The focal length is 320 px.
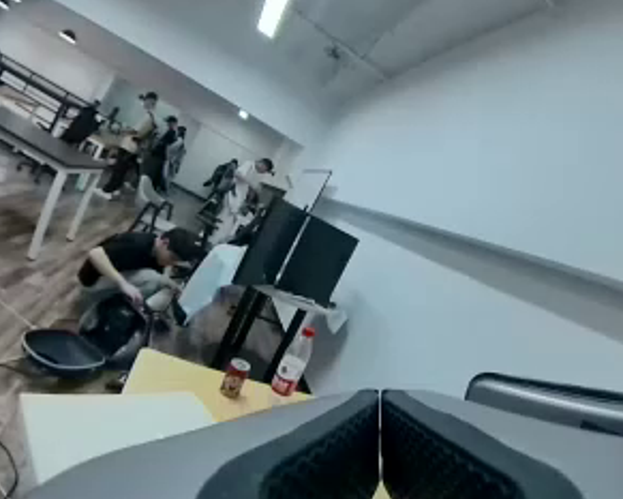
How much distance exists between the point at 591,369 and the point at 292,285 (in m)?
1.532

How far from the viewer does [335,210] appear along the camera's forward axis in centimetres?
332.6

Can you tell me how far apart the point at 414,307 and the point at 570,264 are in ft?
2.993

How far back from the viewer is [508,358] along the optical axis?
106.7 cm

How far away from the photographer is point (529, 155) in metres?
1.179

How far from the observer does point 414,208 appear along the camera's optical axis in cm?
184.6

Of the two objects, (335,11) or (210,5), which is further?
(210,5)

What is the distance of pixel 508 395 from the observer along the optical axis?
122 mm

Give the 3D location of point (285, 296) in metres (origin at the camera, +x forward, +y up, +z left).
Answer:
(1.870, -0.269, 0.149)

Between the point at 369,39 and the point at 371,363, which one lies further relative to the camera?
the point at 369,39

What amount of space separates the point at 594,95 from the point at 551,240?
69.3 centimetres

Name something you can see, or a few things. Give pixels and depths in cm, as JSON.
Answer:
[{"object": "folder", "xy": [108, 429], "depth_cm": 45.1}]

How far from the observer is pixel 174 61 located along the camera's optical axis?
418.3cm

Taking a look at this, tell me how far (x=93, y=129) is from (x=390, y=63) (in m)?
3.672

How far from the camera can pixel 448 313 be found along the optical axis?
1439mm

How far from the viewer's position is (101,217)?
371.3 centimetres

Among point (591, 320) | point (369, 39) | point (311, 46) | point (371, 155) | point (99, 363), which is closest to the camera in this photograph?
point (591, 320)

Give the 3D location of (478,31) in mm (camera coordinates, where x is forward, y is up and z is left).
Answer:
(1970, 1710, -1235)
